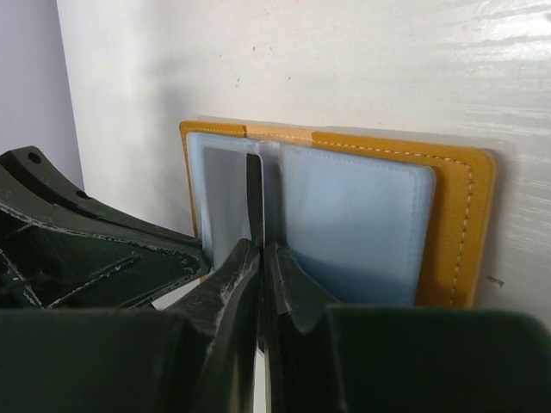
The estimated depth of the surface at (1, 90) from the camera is 50.4 cm.
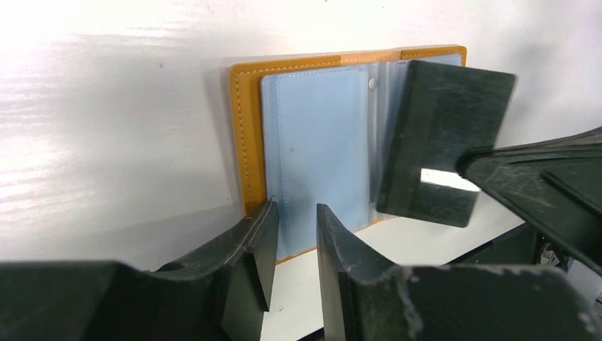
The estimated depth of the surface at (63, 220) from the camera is 11.2 cm.
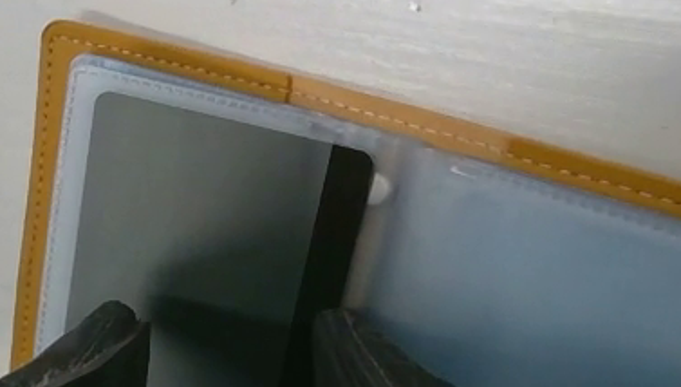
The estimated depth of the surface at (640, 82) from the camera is 12.9 cm.
